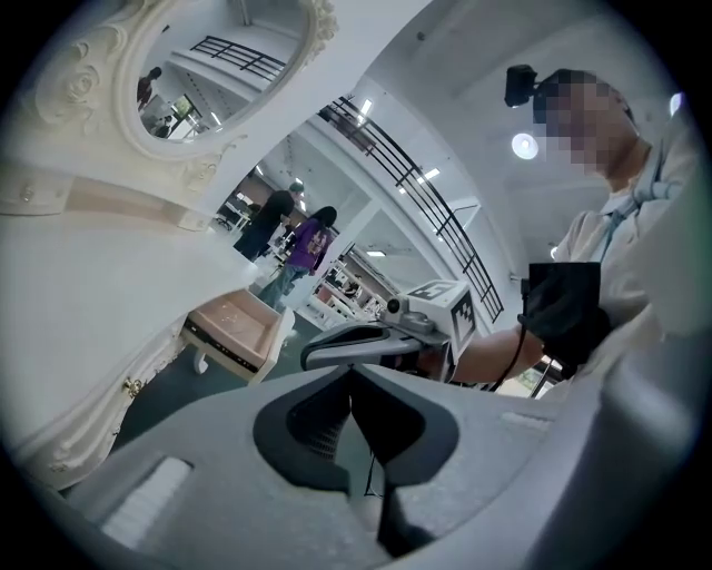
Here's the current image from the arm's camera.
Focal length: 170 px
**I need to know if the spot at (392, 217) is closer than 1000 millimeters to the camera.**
No.

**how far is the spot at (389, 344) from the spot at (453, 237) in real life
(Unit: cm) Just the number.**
396.5

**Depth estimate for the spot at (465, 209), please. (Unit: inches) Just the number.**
147.0

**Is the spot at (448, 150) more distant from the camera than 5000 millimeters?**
No.

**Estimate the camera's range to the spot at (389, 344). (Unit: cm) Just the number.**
14.2

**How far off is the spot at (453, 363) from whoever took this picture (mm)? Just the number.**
145

